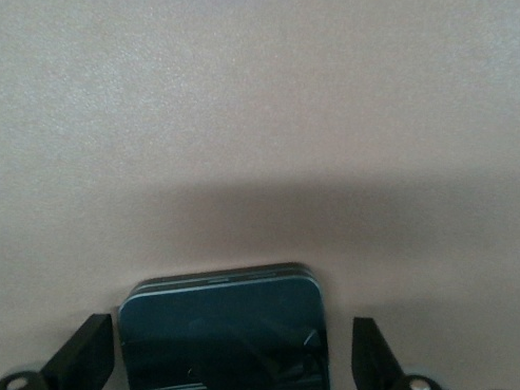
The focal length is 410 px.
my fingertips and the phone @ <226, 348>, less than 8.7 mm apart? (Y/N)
N.
